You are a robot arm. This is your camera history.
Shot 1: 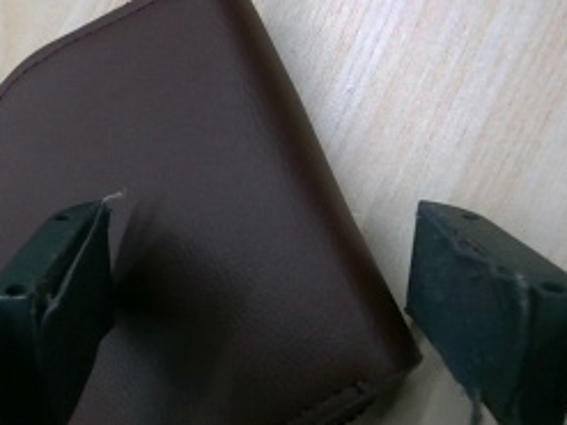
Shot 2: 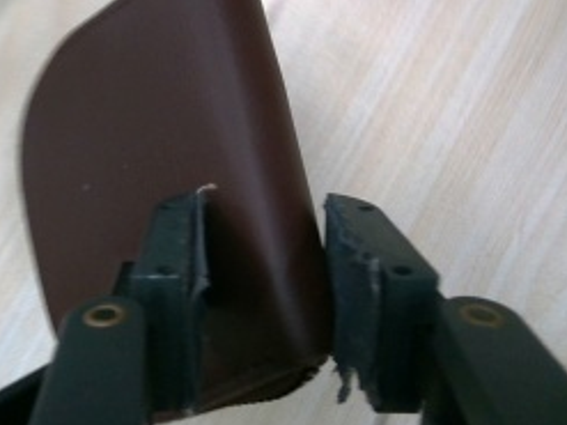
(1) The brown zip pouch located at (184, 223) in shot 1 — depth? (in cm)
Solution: The z-distance from the camera to the brown zip pouch located at (184, 223) in shot 1 is 10.4 centimeters.
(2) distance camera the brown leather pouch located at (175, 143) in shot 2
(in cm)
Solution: Along the camera's viewing axis, the brown leather pouch located at (175, 143) in shot 2 is 10.8 centimeters out.
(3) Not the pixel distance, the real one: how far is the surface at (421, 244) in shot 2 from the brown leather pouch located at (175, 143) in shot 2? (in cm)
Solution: The straight-line distance between the surface at (421, 244) in shot 2 and the brown leather pouch located at (175, 143) in shot 2 is 9.1 centimeters.
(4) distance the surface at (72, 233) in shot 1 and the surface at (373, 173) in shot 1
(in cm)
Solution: The real-world distance between the surface at (72, 233) in shot 1 and the surface at (373, 173) in shot 1 is approximately 7.1 centimeters.
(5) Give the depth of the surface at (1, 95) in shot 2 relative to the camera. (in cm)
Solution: Along the camera's viewing axis, the surface at (1, 95) in shot 2 is 16.6 centimeters out.
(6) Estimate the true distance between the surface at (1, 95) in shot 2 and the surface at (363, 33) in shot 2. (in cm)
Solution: As the crow flies, the surface at (1, 95) in shot 2 to the surface at (363, 33) in shot 2 is 13.0 centimeters.
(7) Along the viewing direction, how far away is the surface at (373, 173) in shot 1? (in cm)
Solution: Measured from the camera, the surface at (373, 173) in shot 1 is 12.1 centimeters away.
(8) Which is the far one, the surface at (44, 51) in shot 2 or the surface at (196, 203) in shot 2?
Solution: Of the pair the surface at (44, 51) in shot 2 and the surface at (196, 203) in shot 2, the one farther out is the surface at (44, 51) in shot 2.
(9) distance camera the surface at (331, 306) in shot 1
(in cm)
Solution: The z-distance from the camera to the surface at (331, 306) in shot 1 is 9.5 centimeters.
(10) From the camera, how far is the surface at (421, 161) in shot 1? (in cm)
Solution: Along the camera's viewing axis, the surface at (421, 161) in shot 1 is 11.9 centimeters out.
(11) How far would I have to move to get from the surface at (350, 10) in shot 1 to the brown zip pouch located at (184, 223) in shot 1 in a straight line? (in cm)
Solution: The 3D distance between the surface at (350, 10) in shot 1 and the brown zip pouch located at (184, 223) in shot 1 comes to 7.0 centimeters.
